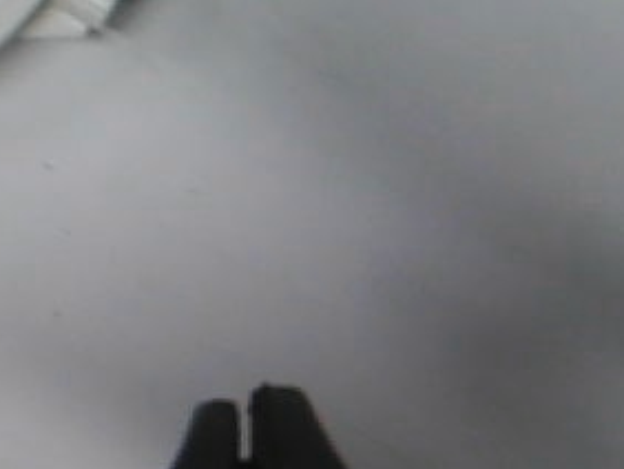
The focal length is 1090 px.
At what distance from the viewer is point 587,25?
23.1 cm

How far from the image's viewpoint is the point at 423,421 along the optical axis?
9.89 inches

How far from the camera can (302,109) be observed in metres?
0.231

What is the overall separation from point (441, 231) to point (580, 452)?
62mm

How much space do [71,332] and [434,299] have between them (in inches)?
3.18

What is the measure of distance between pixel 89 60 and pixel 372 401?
0.323ft

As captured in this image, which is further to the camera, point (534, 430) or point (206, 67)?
point (534, 430)

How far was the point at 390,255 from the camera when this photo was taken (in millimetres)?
241

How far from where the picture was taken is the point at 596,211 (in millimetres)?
241

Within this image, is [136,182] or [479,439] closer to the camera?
[136,182]

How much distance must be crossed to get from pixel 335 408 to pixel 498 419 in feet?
0.122

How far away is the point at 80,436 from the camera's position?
0.247 meters

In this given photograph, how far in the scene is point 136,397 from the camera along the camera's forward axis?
24.5cm

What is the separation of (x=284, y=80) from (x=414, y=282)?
5.3 centimetres

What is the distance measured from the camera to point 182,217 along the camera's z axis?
0.236 meters

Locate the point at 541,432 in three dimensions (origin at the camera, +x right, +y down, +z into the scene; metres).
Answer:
(0.052, 0.045, 0.254)

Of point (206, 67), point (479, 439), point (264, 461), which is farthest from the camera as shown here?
point (479, 439)

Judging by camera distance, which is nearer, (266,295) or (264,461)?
(264,461)

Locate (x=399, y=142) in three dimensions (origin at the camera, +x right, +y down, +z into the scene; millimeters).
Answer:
(19, -20, 234)

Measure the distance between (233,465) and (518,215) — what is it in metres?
0.154

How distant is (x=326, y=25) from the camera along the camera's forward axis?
22.7cm

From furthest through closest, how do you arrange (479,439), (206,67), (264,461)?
(479,439), (206,67), (264,461)

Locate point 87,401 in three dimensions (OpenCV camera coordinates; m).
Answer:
(-0.051, 0.038, 0.245)
